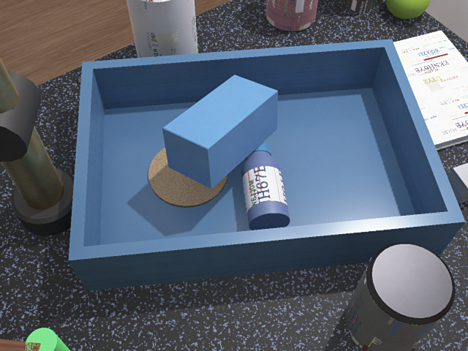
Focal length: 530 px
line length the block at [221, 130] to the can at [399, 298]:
0.234m
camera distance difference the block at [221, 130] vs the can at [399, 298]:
0.105m
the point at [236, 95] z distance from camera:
0.587m
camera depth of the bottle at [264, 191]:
0.568m
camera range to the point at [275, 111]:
0.606m
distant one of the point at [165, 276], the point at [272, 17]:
the point at [272, 17]
